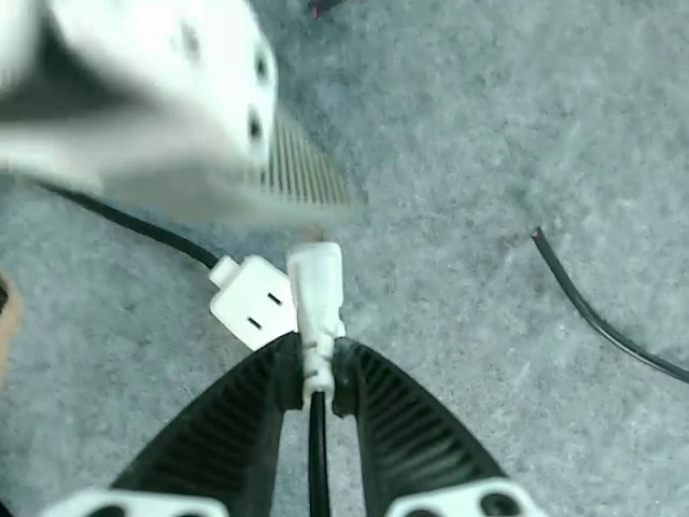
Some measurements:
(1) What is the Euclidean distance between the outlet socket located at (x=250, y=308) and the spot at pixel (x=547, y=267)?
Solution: Around 5.1in
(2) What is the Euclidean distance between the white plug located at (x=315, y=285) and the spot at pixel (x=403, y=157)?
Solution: Around 3.9in
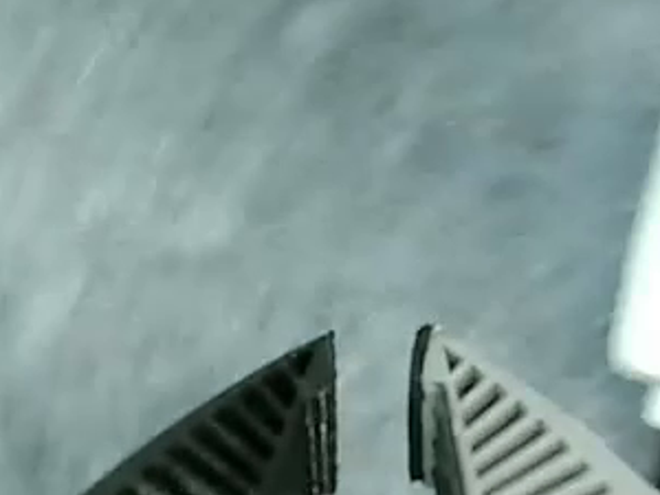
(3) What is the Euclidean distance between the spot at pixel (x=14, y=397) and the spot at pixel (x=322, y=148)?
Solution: Around 3.3in
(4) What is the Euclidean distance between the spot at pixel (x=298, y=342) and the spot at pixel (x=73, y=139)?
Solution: Around 2.3in
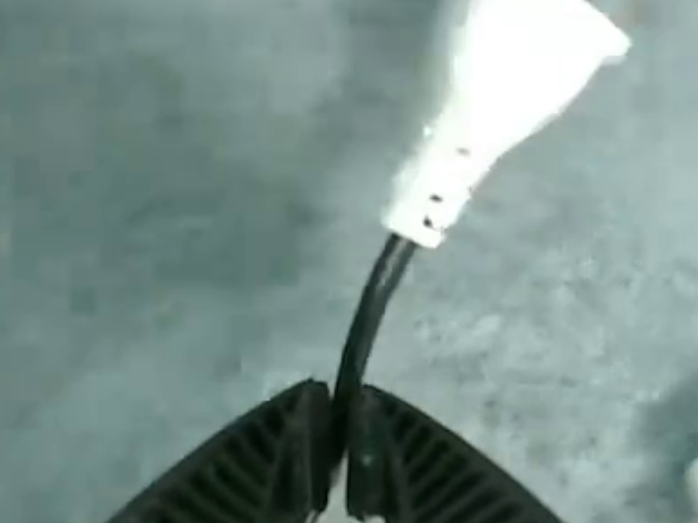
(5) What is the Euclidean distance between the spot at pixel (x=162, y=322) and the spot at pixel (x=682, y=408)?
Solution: Around 3.6in
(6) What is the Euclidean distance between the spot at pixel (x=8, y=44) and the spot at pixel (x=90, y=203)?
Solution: Around 1.1in
